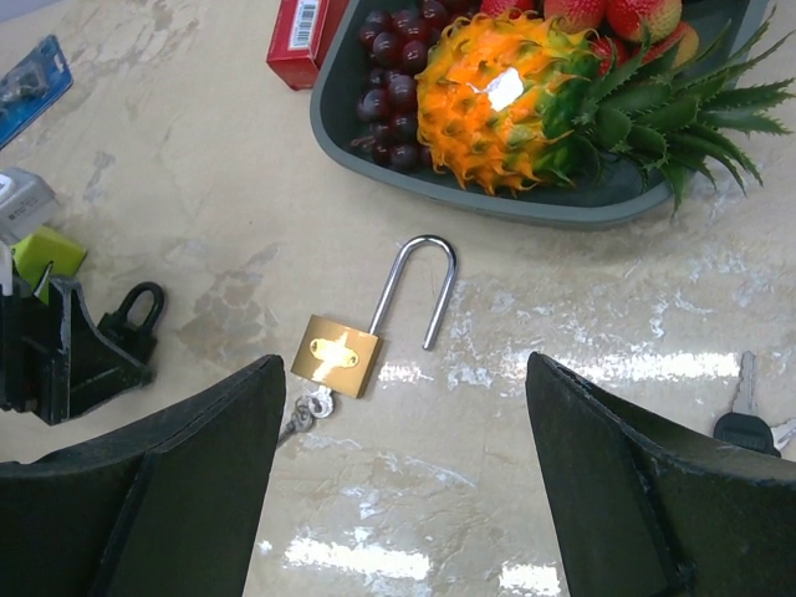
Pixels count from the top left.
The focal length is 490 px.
Q: Which way do you shift the gripper sideways to widen the gap between it and the small key at pixel (739,428)?
A: Left.
Q: Could you check if the dark tray at pixel (565,208) is to the left or right of the black padlock at pixel (133,338) in this image?
A: Right.
Q: For the brass padlock at pixel (336,357) to end up at the small key at pixel (739,428), does it shift right or left?
A: Right.
Q: The direction from the small key at pixel (739,428) to the dark tray at pixel (565,208) in the image: down or up?
A: Up.
Q: When the black padlock at pixel (133,338) is moved to the small key at pixel (739,428), is the motion up or down in the image?
A: Down.
Q: in the picture, is the brass padlock at pixel (336,357) down or up relative to the dark tray at pixel (565,208)?
A: Down.
Q: depth check: moving the dark tray at pixel (565,208) to the black padlock at pixel (133,338), does it go closer to the camera or farther from it?
A: Farther.
Q: Can you tell me whether moving the gripper 200 mm forward would leave its fingertips short of the brass padlock at pixel (336,357)? Yes or no?
A: No.
